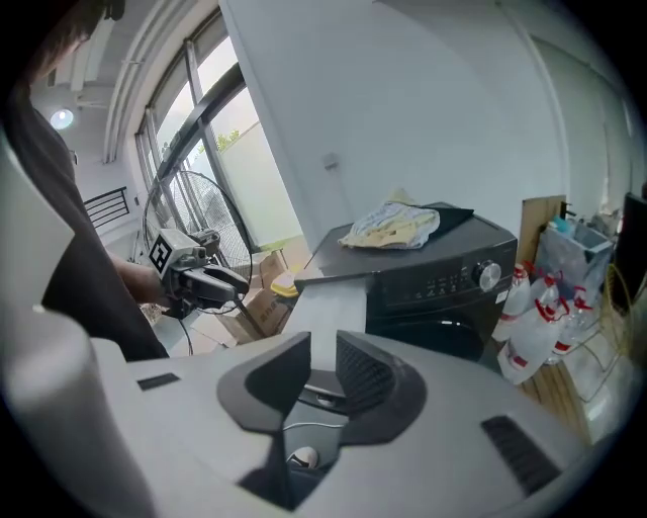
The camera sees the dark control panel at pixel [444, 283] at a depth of 0.28 meters.
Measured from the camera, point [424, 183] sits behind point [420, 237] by 0.44 meters.
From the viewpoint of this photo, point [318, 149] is 0.88 meters away.
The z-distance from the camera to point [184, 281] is 0.21 meters.
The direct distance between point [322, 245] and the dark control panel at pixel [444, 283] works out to 0.45 meters.
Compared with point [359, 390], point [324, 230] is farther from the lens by 1.07 meters.
